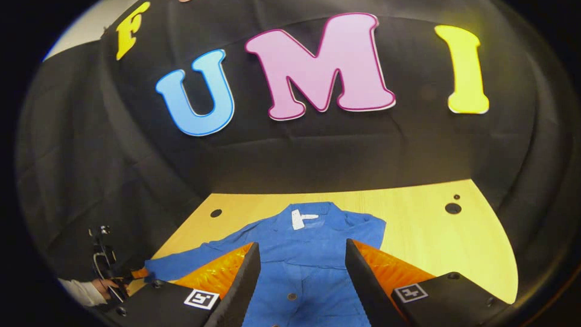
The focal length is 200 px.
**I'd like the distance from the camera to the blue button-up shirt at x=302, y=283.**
35.5 centimetres

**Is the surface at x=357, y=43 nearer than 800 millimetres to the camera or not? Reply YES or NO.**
YES

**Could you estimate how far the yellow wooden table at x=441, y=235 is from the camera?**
36.3 centimetres

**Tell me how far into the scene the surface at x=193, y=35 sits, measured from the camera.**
44.7 centimetres

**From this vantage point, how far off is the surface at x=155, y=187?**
76.1 centimetres

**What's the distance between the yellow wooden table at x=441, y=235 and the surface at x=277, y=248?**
45.9 centimetres

